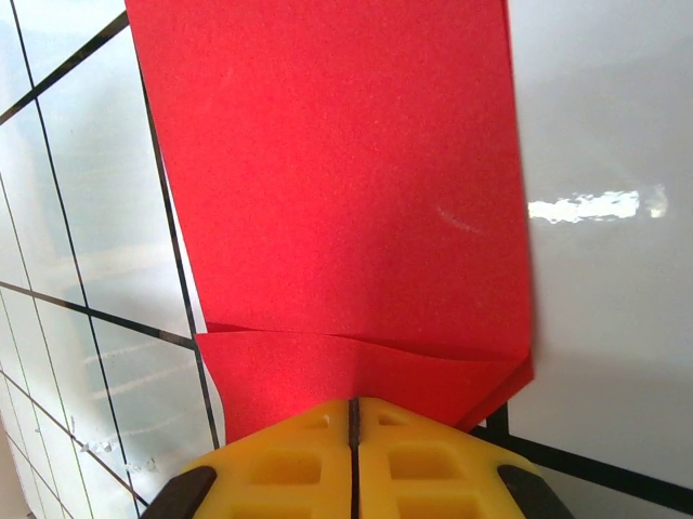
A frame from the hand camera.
<question>What is the depth value of the spot at pixel (306, 31), in cm? A rough figure will do. Leave out the unit.</question>
<answer>8</answer>
<question>Give me the depth of the red paper at pixel (336, 195). I need it in cm. A rough figure will do. Leave out the unit.</question>
<answer>8</answer>
<question>Distance of the spot at pixel (380, 137) from camera < 10 cm? True or false?</question>
<answer>True.</answer>
<question>Please report the distance between the lens and the spot at pixel (99, 165). I need it in cm. A rough figure will do. Leave out the unit.</question>
<answer>16</answer>
<question>what depth is the spot at pixel (212, 300) at
I need it in cm. A rough figure will do. Leave out the unit.</question>
<answer>12</answer>
